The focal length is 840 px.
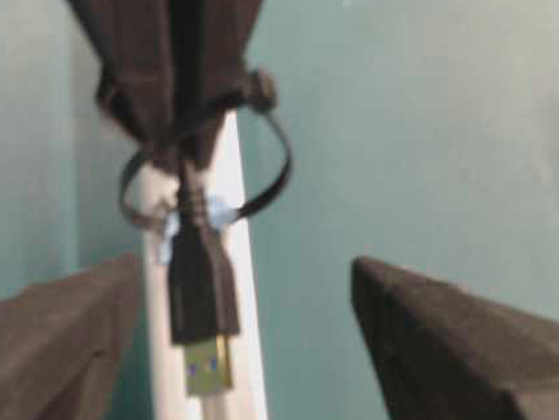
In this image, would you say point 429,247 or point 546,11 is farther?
point 546,11

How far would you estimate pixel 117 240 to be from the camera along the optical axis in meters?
0.26

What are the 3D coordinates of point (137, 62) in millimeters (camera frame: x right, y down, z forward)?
(-31, -32, 182)

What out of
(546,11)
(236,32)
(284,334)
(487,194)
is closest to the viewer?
(236,32)

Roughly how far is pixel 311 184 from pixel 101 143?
0.232ft

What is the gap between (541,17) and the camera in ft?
1.04

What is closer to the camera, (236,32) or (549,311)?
(236,32)

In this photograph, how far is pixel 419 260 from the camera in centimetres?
27.2

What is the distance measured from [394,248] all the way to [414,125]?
0.05 meters

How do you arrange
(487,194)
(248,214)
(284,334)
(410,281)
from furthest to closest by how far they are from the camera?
1. (487,194)
2. (284,334)
3. (248,214)
4. (410,281)

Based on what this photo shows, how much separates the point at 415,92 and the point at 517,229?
5.9 centimetres

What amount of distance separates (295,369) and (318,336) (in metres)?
0.01

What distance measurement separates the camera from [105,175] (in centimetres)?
27.0

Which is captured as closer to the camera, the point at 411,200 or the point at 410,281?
the point at 410,281

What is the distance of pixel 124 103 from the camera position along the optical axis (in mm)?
191

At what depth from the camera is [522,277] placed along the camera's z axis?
0.27m

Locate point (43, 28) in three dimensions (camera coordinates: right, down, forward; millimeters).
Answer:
(-82, -64, 289)

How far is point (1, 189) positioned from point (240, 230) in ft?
0.28

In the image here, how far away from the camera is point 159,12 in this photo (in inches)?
6.97

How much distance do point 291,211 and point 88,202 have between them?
0.216 feet

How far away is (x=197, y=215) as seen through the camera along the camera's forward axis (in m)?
0.20

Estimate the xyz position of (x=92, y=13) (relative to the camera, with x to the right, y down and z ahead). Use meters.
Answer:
(-0.039, -0.041, 0.172)

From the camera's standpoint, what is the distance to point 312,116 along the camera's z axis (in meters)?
0.29
